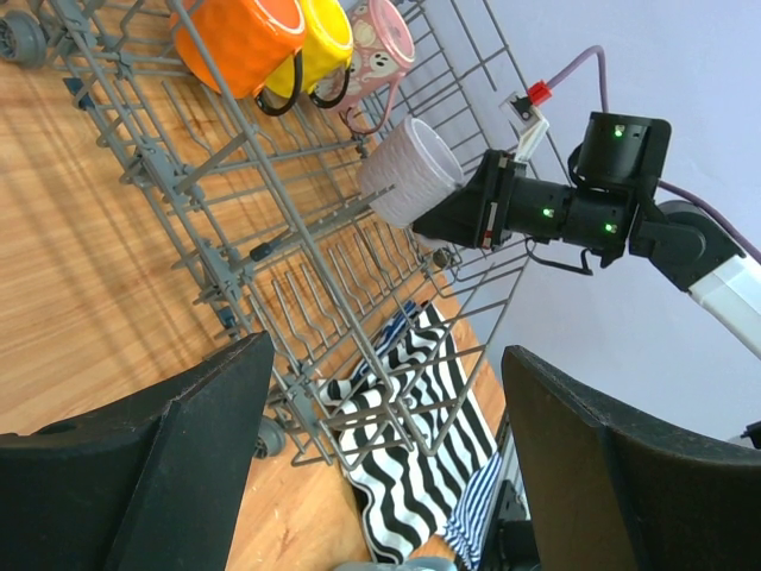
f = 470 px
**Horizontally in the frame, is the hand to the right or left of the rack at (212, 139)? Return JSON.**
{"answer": "right"}

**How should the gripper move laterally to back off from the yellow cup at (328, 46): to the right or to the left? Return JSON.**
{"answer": "right"}

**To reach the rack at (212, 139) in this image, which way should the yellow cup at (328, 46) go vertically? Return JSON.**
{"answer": "down"}

